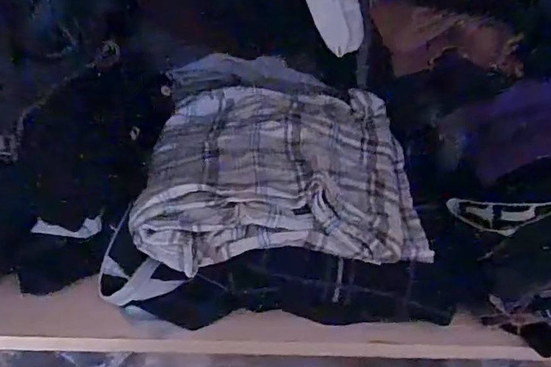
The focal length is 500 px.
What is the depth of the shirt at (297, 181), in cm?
46.4
